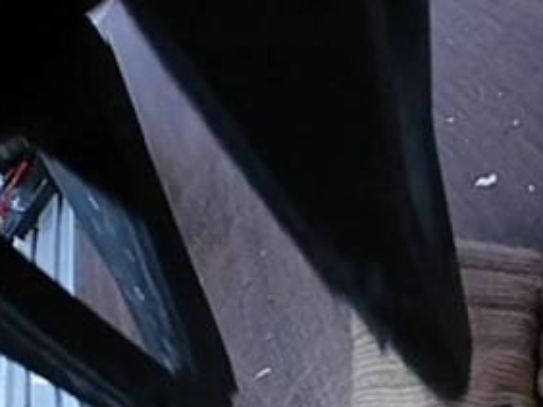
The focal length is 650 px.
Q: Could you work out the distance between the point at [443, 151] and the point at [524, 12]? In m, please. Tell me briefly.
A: Around 0.043 m.
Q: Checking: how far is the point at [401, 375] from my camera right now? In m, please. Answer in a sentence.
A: The camera is 0.095 m from the point at [401, 375].
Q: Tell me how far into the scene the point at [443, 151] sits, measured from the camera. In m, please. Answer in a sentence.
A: The point at [443, 151] sits about 0.148 m away.
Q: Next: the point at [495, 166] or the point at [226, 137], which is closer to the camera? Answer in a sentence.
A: The point at [226, 137] is the nearer one.
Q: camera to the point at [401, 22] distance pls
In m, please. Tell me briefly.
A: Roughly 0.085 m from the viewpoint.
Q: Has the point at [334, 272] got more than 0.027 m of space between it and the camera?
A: yep
